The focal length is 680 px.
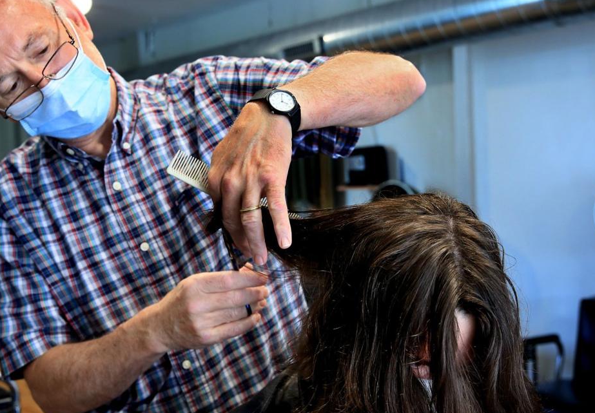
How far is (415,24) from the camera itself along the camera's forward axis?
4.32 m

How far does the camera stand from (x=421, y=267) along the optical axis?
0.93 m

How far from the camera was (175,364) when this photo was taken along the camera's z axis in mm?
1244

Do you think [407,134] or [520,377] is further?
[407,134]

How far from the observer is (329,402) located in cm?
101

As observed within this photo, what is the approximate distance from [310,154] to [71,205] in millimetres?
469

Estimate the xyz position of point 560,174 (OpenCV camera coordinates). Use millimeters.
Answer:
(1625, -195, 4189)

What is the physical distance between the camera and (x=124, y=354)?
1.10 m

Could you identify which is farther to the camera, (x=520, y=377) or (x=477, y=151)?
(x=477, y=151)

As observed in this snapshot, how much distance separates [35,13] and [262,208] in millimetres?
588

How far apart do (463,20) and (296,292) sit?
317 cm

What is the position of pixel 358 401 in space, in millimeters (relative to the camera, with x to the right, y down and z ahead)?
(87, 279, 973)

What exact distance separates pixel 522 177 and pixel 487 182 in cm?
29

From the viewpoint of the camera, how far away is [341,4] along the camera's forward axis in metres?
5.60

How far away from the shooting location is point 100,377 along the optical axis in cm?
115

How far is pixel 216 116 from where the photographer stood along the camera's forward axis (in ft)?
4.33

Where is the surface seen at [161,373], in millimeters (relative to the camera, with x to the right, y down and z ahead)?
(-250, 307, 1255)

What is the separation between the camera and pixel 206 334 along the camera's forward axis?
1026 millimetres

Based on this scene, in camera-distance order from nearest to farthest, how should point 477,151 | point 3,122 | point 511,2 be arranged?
point 511,2 → point 477,151 → point 3,122

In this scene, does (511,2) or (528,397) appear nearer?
(528,397)

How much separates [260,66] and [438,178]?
399 centimetres

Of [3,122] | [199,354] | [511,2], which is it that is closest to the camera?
[199,354]

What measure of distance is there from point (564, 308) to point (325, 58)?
11.4 ft
